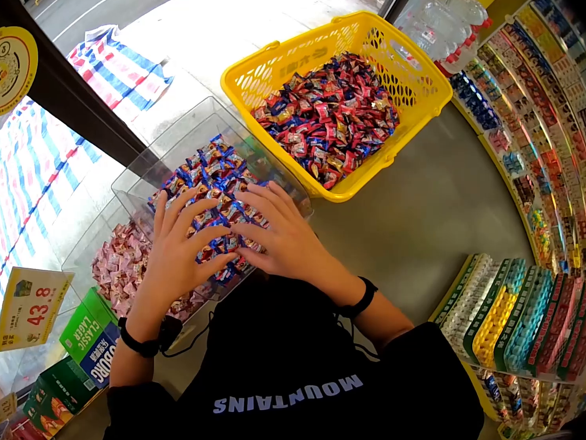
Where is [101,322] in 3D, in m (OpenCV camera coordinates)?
(-0.538, 0.294, 0.476)

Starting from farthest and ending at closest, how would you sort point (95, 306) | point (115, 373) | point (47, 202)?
1. point (47, 202)
2. point (95, 306)
3. point (115, 373)

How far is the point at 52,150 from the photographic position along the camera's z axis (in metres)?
1.377

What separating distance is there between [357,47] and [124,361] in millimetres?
898

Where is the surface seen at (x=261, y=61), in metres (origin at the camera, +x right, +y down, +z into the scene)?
(-0.053, -0.303, 0.385)

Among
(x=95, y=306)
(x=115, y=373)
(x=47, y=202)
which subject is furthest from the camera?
(x=47, y=202)

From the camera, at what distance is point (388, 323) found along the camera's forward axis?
1.233ft

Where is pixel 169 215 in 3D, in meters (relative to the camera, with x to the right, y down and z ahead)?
(-0.164, -0.007, 0.291)

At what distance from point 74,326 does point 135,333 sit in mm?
518

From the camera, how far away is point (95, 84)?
150.5 cm

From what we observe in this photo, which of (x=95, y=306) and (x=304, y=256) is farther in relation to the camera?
(x=95, y=306)

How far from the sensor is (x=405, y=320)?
379 mm

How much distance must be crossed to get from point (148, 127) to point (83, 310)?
1.517 metres

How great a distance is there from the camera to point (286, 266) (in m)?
0.323

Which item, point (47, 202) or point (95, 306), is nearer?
point (95, 306)

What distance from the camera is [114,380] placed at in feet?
0.820

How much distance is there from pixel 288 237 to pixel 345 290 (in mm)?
125

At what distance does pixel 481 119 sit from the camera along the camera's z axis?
210.7 cm

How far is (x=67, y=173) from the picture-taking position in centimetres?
135.6

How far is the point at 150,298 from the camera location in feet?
0.878

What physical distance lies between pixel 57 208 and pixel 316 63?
226.9 cm

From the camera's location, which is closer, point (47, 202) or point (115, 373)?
point (115, 373)

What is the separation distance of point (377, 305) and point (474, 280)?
1.925 meters
